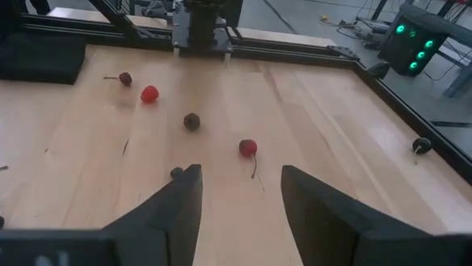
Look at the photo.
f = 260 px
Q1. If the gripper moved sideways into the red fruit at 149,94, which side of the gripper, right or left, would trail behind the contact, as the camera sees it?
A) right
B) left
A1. A

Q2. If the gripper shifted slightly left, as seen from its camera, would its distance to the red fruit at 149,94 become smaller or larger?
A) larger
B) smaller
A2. B

